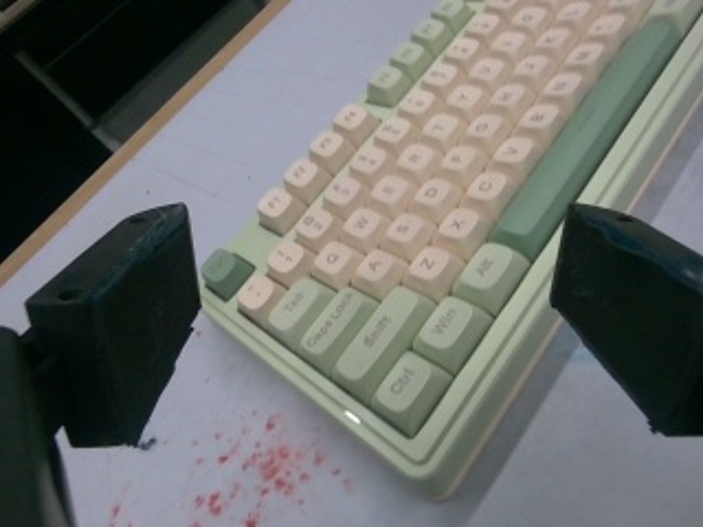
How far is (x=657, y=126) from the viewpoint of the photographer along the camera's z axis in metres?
0.17

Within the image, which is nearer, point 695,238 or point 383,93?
point 695,238

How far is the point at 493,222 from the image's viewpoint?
0.17 meters

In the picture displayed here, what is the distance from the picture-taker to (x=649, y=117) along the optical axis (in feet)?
0.57

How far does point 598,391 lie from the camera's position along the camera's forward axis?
14.7 centimetres

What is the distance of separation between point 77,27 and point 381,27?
1411mm

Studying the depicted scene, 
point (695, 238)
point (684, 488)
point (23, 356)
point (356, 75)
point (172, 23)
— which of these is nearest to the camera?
point (23, 356)

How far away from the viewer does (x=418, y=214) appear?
0.617ft

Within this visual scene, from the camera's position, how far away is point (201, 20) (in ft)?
5.32

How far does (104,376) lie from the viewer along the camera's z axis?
70 millimetres

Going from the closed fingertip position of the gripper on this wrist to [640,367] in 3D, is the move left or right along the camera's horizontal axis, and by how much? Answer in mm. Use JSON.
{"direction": "right", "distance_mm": 44}

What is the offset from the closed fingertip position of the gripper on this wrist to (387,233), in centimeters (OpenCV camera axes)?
(0.9, -0.7, 7.6)

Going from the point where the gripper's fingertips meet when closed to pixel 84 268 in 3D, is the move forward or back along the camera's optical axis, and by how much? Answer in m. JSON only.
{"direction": "back", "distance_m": 0.032}

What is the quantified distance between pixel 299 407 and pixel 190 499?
57mm

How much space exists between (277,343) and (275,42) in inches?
13.36

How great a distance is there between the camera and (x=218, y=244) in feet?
0.93

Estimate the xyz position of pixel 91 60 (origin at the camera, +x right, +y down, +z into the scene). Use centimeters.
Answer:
(-78.9, -61.5, 143.6)

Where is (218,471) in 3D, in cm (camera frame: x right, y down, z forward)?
(-5.4, 8.4, 19.1)

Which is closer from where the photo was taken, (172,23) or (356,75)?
(356,75)

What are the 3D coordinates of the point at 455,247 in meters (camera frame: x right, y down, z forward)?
(0.037, -0.006, 0.170)

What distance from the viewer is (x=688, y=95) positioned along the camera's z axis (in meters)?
0.18

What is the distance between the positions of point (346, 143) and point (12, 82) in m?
1.54

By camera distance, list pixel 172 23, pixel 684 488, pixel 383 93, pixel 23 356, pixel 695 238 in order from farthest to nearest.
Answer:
1. pixel 172 23
2. pixel 383 93
3. pixel 695 238
4. pixel 684 488
5. pixel 23 356

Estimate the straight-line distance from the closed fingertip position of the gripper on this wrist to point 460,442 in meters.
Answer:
0.07

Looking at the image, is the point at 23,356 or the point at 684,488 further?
the point at 684,488

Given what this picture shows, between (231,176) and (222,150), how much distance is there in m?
0.04

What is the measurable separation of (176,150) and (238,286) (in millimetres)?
229
